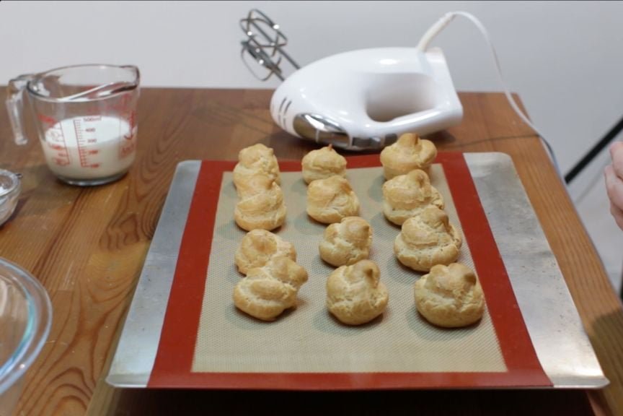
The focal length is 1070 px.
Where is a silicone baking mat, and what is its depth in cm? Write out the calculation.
Position in the image: (311, 328)
Endpoints: (172, 295), (520, 316)
Apparent size = √((520 − 172)² + (316 − 295)²) = 349 px
Physical size ≈ 28.6 cm
Depth = focal length × physical size ÷ apparent size = 1070 × 28.6 ÷ 349 = 87.7 cm
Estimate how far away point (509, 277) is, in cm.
93.4
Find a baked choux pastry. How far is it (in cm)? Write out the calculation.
Position in the image: (270, 288)
Endpoints: (237, 307), (303, 268)
Apparent size = √((303 − 237)² + (307 − 268)²) = 77 px
Physical size ≈ 6.3 cm
Depth = focal length × physical size ÷ apparent size = 1070 × 6.3 ÷ 77 = 87.5 cm
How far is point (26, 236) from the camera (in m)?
1.01
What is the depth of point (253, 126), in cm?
124.5
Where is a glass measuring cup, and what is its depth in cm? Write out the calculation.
Position in the image: (81, 119)
Endpoints: (12, 79), (135, 153)
Apparent size = √((135 − 12)² + (153 − 79)²) = 144 px
Physical size ≈ 14.5 cm
Depth = focal length × physical size ÷ apparent size = 1070 × 14.5 ÷ 144 = 107.7 cm
